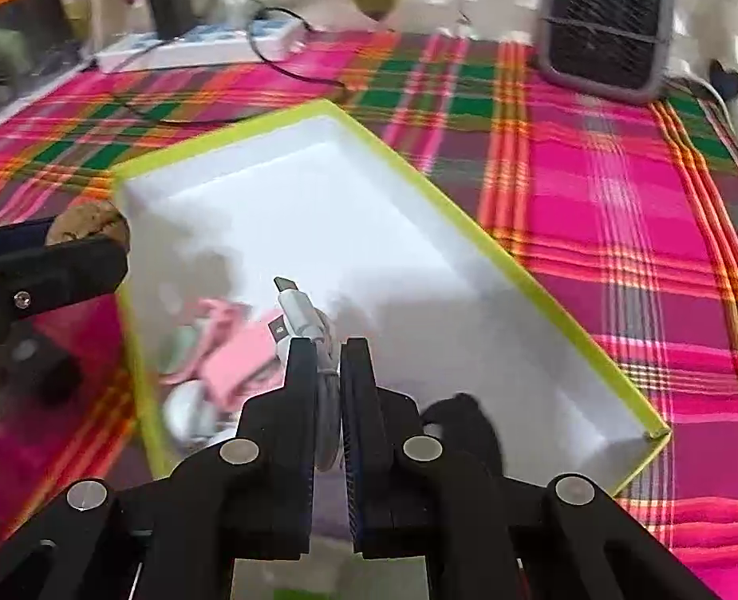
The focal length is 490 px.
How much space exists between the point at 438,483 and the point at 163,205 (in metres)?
0.27

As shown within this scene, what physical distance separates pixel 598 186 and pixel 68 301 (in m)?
0.29

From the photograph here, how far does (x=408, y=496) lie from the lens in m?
0.08

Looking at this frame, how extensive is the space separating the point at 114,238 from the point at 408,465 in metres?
0.11

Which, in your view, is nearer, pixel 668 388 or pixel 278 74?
pixel 668 388

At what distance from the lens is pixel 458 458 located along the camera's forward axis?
0.268ft

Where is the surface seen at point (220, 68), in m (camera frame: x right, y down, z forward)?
(-0.154, -0.242, 0.458)

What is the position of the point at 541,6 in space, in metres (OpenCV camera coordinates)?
(0.154, -0.241, 0.345)

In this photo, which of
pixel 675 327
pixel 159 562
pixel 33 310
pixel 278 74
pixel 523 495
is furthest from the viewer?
pixel 278 74

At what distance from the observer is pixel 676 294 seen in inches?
8.66

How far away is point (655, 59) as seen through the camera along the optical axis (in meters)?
0.32

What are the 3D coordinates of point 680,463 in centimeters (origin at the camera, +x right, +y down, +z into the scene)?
(12.6, 7.0, 16.2)

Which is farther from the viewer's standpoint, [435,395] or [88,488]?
[435,395]

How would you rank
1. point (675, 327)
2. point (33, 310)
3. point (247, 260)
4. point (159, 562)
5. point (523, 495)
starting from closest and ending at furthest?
point (159, 562) < point (523, 495) < point (33, 310) < point (675, 327) < point (247, 260)

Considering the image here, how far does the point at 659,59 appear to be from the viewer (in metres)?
0.32

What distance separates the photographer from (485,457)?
129mm

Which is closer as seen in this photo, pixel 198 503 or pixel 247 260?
pixel 198 503

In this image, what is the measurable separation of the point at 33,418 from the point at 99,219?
0.386 feet

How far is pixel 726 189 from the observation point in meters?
0.28

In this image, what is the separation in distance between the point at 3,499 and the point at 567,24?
1.601 ft

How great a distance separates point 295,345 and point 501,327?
12.0cm

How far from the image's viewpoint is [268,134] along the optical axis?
0.987 ft

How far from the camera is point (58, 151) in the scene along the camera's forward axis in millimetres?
364
